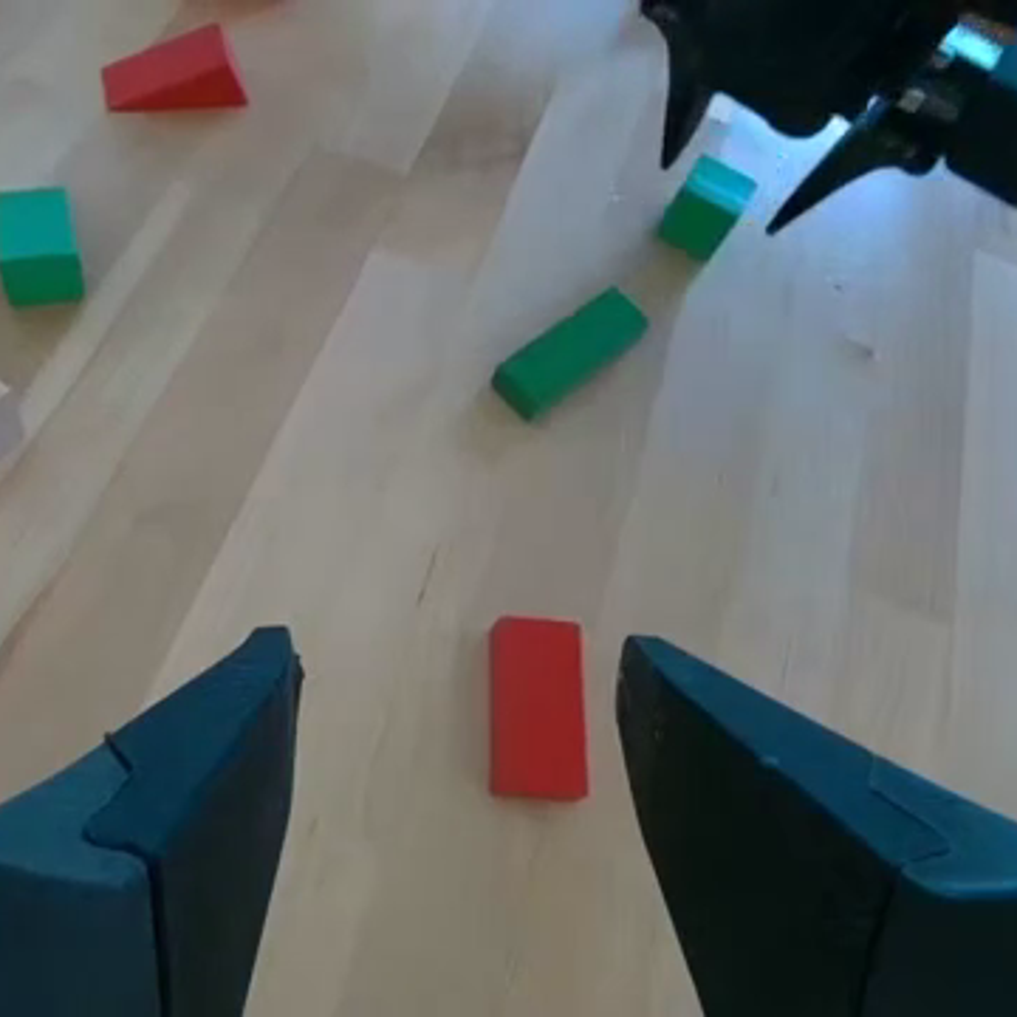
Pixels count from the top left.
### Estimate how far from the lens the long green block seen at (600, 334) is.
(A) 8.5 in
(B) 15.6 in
(B)

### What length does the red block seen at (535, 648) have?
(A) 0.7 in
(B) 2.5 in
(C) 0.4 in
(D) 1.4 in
(B)

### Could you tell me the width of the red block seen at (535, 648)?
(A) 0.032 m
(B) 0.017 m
(A)

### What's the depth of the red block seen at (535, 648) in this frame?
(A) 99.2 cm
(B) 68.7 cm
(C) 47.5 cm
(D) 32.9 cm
(D)

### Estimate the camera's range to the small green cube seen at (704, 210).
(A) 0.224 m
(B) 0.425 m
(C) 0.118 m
(B)

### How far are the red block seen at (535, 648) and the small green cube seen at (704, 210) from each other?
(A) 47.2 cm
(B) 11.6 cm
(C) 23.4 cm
(C)

